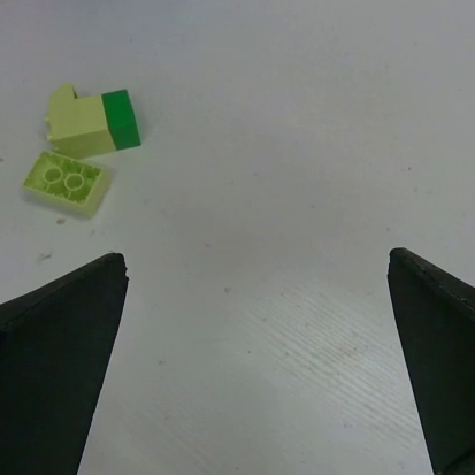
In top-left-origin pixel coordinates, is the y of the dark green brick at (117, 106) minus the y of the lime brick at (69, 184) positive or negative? negative
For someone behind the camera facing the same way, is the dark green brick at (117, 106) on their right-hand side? no
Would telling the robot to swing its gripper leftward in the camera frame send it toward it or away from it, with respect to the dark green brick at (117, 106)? toward it
